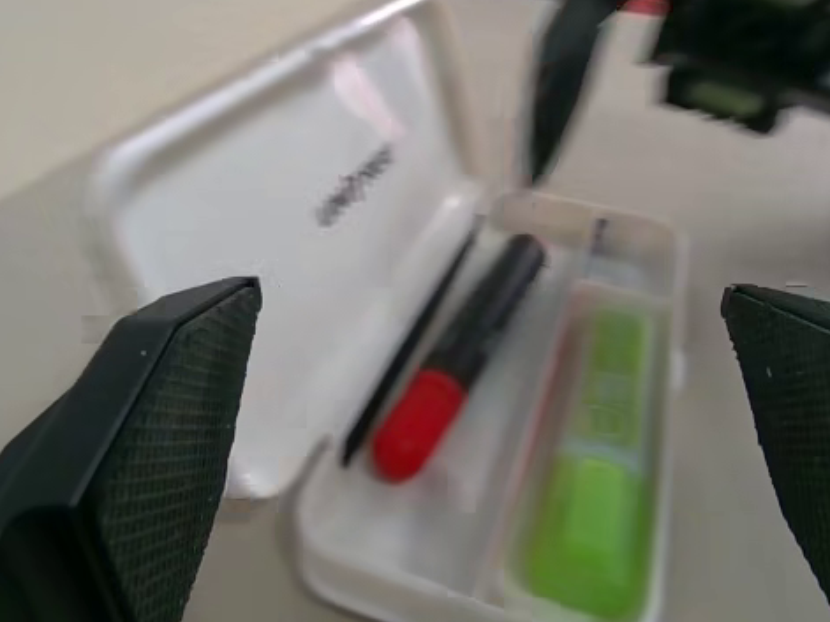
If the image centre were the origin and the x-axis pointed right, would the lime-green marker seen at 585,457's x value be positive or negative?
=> positive
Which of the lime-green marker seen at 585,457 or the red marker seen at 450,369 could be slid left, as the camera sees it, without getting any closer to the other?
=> the red marker
